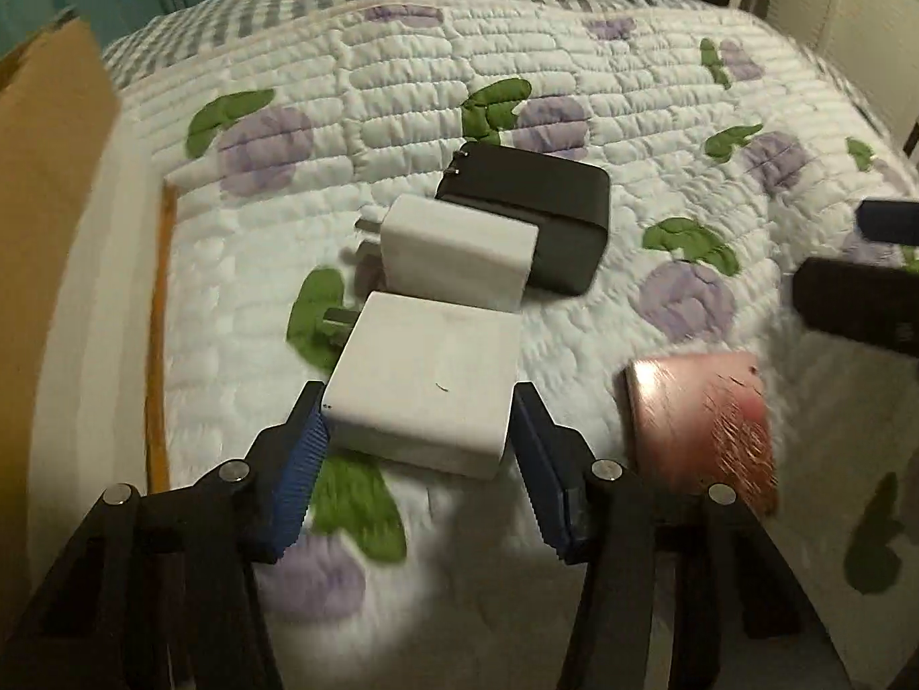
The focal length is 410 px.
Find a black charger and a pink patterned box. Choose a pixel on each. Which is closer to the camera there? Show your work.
Black charger: pixel (536, 203), depth ≈ 14.1 cm
Pink patterned box: pixel (707, 428), depth ≈ 11.3 cm
Comparison: 11.3 < 14.1
Closer: pink patterned box
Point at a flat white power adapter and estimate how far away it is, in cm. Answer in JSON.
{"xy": [428, 388], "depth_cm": 11.0}
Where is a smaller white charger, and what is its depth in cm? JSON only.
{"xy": [458, 252], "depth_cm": 13.5}
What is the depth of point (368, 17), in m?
0.183
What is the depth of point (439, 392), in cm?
11.0
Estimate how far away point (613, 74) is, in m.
0.204
